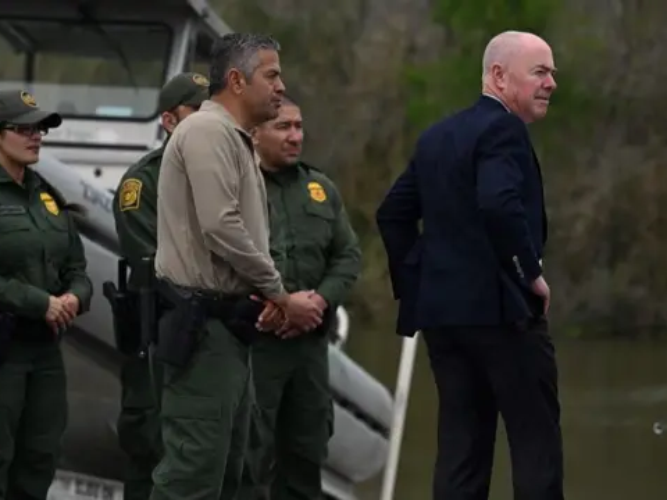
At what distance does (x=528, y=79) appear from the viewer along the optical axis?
45.7ft

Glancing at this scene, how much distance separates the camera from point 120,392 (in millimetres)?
19683

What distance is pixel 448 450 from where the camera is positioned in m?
14.3

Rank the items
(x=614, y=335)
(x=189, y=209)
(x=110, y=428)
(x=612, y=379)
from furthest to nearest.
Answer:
(x=614, y=335)
(x=612, y=379)
(x=110, y=428)
(x=189, y=209)

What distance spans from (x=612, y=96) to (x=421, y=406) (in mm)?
30586

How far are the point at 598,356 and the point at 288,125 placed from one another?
39.6 meters

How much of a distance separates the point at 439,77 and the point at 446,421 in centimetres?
6266

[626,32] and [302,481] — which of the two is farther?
[626,32]

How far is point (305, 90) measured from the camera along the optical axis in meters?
79.9

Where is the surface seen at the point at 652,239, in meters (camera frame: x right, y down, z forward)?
(5.04, -0.16, 66.21)

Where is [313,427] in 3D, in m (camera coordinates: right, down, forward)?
(-0.08, 0.68, 15.98)

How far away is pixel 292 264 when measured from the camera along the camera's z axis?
53.4 ft

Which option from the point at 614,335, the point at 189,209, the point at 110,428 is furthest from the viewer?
the point at 614,335

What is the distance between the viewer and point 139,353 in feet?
52.4

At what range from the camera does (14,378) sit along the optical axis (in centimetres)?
1531

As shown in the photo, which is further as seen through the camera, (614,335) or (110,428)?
(614,335)

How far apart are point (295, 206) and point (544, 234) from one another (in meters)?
2.39

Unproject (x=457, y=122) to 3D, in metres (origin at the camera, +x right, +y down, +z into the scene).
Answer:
(0.42, -0.43, 14.02)

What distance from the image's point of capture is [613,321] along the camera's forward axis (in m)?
65.3

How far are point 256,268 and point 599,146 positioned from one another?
57.9 m

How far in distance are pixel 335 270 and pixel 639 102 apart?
52027mm

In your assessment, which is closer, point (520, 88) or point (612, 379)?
point (520, 88)

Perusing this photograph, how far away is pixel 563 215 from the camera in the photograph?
224 ft
